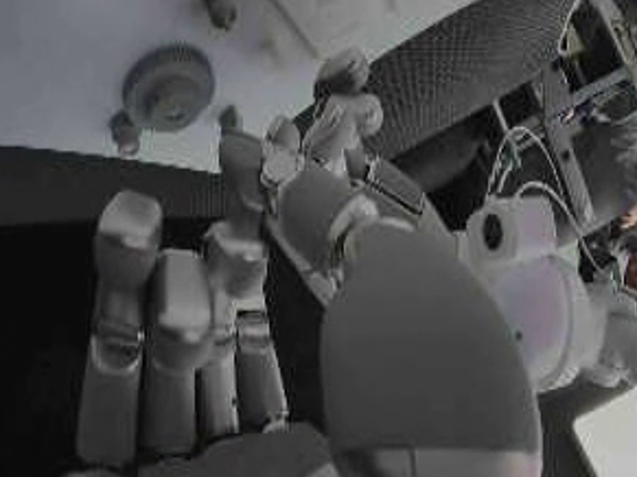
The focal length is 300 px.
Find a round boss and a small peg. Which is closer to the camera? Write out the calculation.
Round boss: at (171, 86), depth ≈ 15.8 cm
Small peg: at (219, 5), depth ≈ 12.6 cm
Depths: 12.6 < 15.8
Closer: small peg
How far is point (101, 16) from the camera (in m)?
0.109
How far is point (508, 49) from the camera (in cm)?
30.2
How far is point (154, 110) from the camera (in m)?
0.162
